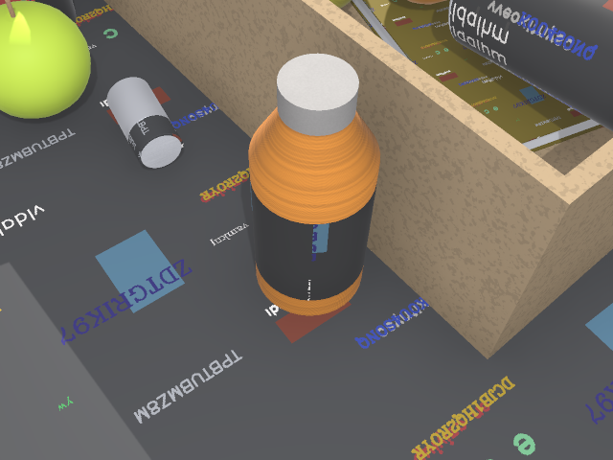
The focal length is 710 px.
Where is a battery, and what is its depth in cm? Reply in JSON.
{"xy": [145, 123], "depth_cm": 38.5}
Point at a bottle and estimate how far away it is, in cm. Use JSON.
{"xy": [312, 188], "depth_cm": 27.3}
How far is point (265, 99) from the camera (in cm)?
37.4
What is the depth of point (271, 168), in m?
0.277
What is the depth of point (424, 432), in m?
0.316
